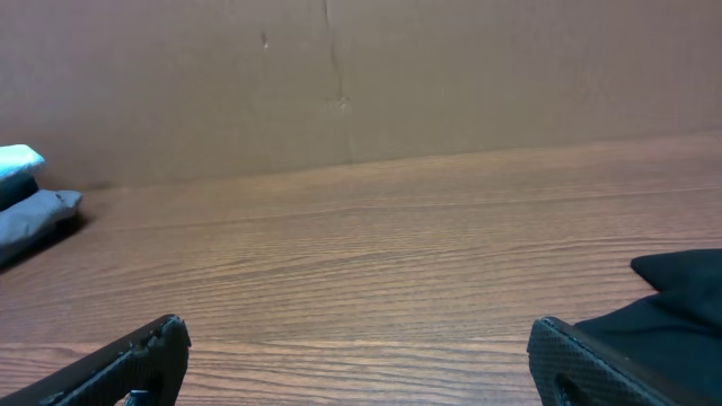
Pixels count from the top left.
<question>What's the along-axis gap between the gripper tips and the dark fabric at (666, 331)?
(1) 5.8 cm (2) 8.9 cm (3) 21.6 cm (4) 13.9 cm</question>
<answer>4</answer>
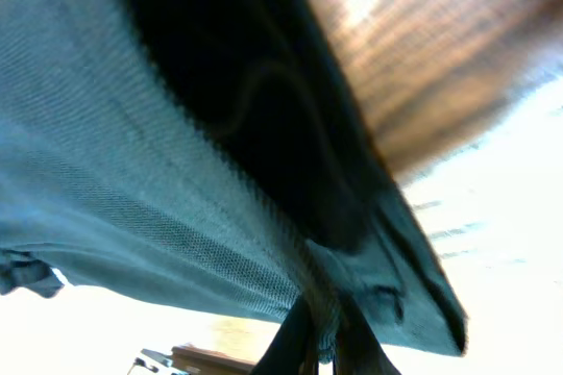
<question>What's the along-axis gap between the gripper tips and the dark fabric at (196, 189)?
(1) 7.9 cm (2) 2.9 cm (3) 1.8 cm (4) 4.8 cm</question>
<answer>2</answer>
